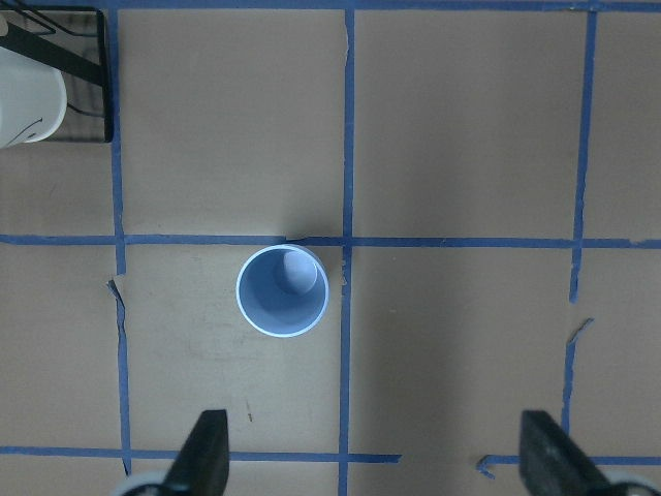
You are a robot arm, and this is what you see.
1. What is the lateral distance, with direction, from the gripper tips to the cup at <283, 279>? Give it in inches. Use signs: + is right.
-2.7
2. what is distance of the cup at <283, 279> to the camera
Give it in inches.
20.0
